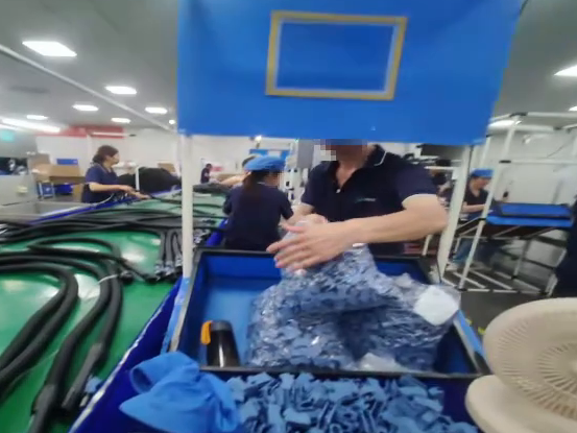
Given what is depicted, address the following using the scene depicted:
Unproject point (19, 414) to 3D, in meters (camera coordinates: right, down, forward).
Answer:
(-0.452, 0.441, 0.464)

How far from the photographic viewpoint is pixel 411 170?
3.625ft

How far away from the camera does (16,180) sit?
3.023m

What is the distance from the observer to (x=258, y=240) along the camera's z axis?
207.6 cm

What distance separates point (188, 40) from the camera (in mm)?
843

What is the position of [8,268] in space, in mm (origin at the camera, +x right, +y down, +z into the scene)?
(-1278, 313, 1344)

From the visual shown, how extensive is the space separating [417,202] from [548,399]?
0.571 m

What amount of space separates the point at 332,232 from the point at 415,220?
8.02 inches

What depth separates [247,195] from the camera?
201.1cm

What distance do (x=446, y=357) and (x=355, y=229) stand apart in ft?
1.452

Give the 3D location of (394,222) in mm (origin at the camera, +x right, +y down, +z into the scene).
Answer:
(223, 21, 728)

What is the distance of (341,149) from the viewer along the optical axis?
116.1 cm

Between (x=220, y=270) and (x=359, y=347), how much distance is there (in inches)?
19.26

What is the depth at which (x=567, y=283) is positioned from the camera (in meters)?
2.693

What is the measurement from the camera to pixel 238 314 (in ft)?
2.993

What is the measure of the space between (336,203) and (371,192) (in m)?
0.145

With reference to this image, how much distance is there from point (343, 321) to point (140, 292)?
74.4 centimetres

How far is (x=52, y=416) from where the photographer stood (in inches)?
18.31
